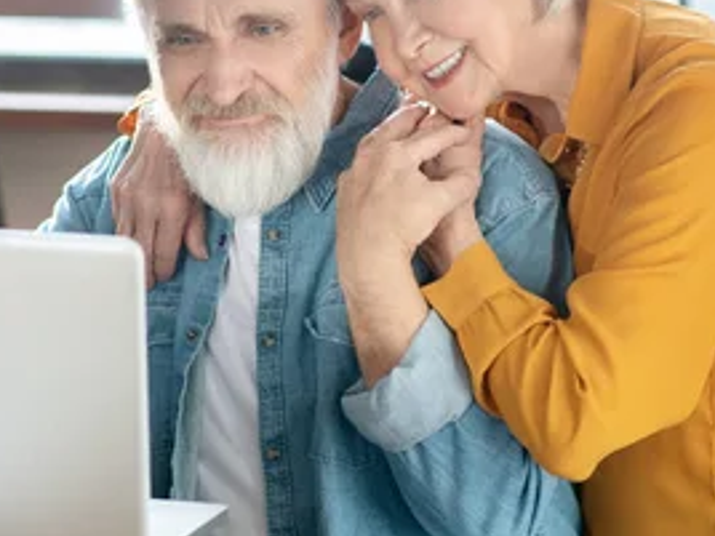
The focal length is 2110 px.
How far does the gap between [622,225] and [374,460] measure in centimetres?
30

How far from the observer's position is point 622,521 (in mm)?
1934

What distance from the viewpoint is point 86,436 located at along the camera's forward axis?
4.79ft

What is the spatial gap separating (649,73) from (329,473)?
459 millimetres

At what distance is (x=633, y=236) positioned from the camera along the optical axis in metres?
1.78

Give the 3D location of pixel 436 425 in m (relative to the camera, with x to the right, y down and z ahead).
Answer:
(0.06, 0.13, 1.73)

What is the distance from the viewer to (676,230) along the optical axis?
179 cm

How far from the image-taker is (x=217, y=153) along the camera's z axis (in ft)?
6.36

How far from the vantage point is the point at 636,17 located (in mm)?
1980

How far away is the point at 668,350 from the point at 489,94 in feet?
0.96

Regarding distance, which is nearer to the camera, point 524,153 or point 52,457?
point 52,457

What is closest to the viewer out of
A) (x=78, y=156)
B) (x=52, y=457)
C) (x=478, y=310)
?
(x=52, y=457)

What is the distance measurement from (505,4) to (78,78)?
6.74 ft

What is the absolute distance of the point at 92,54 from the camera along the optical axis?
3878mm

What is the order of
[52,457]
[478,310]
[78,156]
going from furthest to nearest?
[78,156], [478,310], [52,457]

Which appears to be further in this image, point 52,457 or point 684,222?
point 684,222

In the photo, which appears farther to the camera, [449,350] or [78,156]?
[78,156]

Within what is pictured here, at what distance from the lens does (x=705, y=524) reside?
6.26 feet

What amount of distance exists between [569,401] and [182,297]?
1.43ft

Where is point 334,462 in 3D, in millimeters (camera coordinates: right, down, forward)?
(-20, 168, 1832)

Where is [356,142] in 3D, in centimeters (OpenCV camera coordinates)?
(0, -12, 202)

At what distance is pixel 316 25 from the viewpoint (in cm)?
196

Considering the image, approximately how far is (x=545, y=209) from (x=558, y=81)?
6.1 inches
